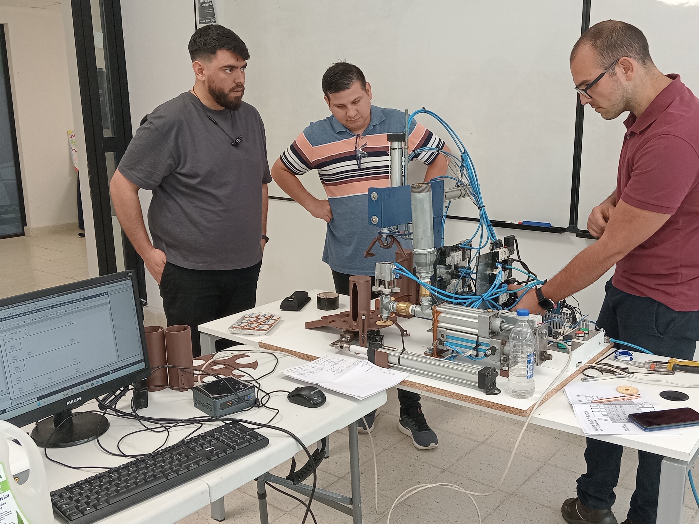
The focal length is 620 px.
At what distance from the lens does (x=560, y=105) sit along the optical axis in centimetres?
274

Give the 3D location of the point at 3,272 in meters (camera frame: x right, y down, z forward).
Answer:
(-3.43, 0.10, 6.41)

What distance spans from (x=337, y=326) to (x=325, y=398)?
1.69 feet

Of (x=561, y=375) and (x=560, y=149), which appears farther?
(x=560, y=149)

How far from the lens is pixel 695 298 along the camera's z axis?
185 centimetres

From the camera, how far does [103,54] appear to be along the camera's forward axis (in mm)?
4724

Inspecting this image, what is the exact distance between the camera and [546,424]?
155 cm

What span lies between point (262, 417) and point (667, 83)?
1.55 metres

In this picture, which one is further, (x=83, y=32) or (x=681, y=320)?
(x=83, y=32)

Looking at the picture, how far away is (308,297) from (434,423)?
3.59 ft

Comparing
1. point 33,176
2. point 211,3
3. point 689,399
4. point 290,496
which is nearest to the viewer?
point 689,399

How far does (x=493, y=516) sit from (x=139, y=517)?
1.64 metres

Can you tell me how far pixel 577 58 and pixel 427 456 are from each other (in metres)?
1.87

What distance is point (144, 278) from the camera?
5.12 m

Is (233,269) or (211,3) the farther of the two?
(211,3)

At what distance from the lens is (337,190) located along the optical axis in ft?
9.42

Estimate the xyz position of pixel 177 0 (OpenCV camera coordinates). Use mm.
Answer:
(-1160, -1779, 4294)

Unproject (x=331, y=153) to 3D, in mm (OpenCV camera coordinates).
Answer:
(-79, -494, 2835)

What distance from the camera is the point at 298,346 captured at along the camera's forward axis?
6.90 feet

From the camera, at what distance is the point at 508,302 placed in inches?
78.9

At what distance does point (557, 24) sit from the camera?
2.70 meters

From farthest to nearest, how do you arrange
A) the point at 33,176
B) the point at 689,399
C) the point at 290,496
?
the point at 33,176 → the point at 290,496 → the point at 689,399

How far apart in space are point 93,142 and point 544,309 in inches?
154
